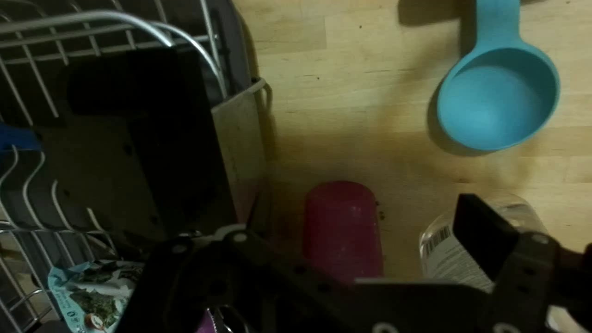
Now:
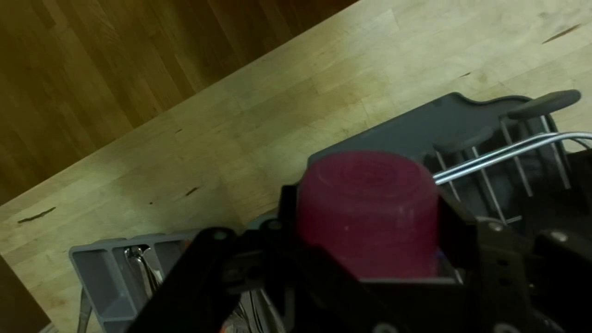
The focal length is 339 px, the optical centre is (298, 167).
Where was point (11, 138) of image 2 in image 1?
out of view
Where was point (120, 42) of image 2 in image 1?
out of view
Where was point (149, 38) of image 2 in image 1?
out of view
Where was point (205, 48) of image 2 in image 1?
out of view
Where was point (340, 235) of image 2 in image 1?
moved
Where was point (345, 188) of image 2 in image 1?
moved
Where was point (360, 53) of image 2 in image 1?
out of view
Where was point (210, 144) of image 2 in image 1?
out of view
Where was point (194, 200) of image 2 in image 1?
out of view
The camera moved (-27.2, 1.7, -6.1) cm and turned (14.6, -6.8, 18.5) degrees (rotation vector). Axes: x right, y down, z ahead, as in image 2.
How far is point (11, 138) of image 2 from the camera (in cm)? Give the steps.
Same point in image 1: out of view, so can't triangulate
Depth by eye ≈ 159.7 cm
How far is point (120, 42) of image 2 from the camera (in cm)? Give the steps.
Same point in image 1: out of view, so can't triangulate
Depth by eye ≈ 135.5 cm
